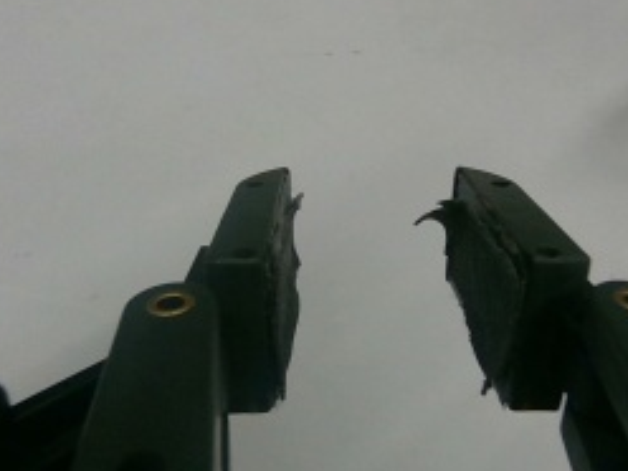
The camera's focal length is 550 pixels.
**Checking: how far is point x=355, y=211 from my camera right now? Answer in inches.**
8.8 in

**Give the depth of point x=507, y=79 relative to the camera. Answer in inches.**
10.7 in

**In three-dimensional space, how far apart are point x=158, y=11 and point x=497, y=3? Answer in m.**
0.185 m

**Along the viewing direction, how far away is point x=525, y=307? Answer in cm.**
7.7 cm

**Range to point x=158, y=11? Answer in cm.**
27.8 cm

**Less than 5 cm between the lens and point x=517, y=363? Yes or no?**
no

